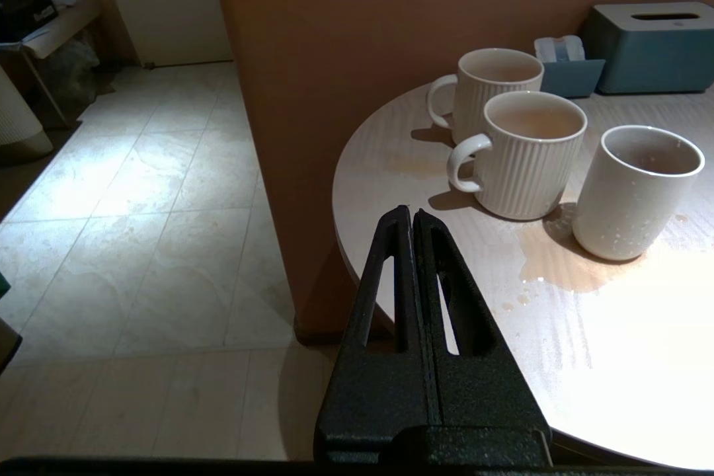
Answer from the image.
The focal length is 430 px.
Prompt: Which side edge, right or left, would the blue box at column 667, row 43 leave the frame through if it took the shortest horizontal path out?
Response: right

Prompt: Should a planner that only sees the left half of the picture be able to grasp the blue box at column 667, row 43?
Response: no

